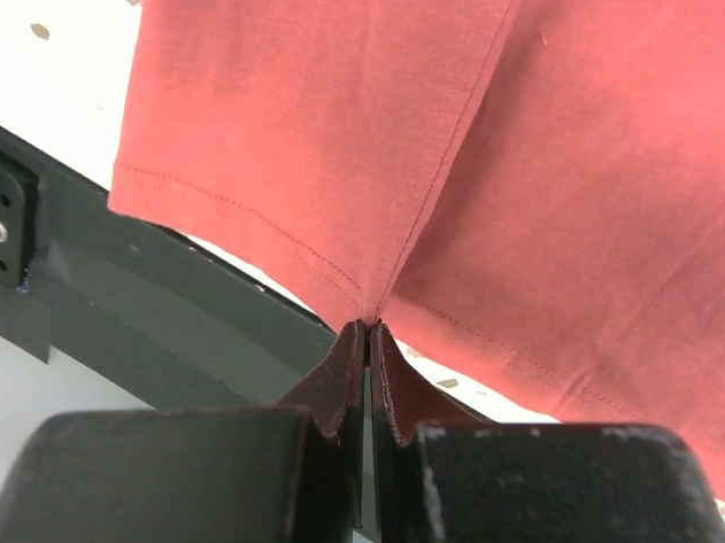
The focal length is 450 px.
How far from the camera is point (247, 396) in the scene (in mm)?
233

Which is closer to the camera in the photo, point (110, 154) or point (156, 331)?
point (110, 154)

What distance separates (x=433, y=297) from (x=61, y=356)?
8.81 inches

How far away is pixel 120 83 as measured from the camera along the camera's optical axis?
0.185m

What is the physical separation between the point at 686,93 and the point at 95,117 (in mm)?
220

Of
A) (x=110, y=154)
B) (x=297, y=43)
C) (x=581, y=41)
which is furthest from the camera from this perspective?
(x=110, y=154)

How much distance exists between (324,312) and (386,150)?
67mm

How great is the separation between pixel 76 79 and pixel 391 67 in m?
0.136

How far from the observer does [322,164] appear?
0.169 metres

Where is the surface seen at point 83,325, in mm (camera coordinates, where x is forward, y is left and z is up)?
(247, 152, -30)

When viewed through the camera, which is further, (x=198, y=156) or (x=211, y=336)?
(x=211, y=336)

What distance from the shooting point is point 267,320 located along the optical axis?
212mm

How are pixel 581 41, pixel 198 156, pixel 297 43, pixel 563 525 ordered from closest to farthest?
1. pixel 563 525
2. pixel 581 41
3. pixel 297 43
4. pixel 198 156

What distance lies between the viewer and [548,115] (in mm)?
144

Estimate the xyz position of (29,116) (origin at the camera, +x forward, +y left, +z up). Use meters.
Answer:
(0.205, 0.149, 0.069)

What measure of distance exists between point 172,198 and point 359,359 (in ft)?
0.398

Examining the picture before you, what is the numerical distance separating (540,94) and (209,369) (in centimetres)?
19.4

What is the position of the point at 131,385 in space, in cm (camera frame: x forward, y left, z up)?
(25.5, 13.1, -6.4)

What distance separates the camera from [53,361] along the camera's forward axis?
26.7cm

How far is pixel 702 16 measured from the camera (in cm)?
12.3

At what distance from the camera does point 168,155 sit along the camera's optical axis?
0.584 feet

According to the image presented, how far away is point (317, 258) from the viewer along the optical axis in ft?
0.594
